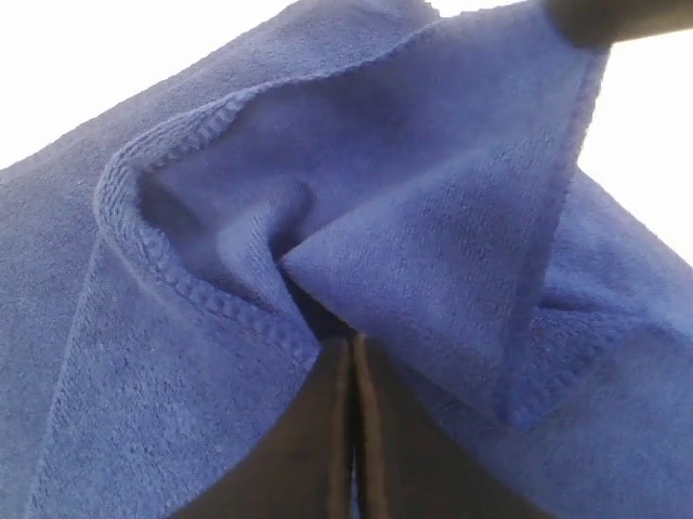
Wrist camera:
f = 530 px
Does pixel (x=181, y=371) fall at a range of less than 30 cm from the camera?

Yep.

What's the spatial distance between pixel (x=638, y=140) and pixel (x=522, y=415)? [cm]

Roughly 12.4 cm.

Next, the distance between pixel (x=181, y=371) and pixel (x=329, y=98). [cm]

Roughly 9.4 cm.

From where this photo was taken, how far away is pixel (x=329, y=98)? [cm]

Roughly 16.0 cm.

Tell me how far it is between pixel (x=650, y=344) and pixel (x=42, y=335). [cm]

Roughly 19.2 cm.

Estimate the camera's range to pixel (x=42, y=335). [cm]

Roughly 17.0 cm.

From where the camera is, is pixel (x=638, y=140) the more distant one compared to pixel (x=650, y=344)?

Yep.

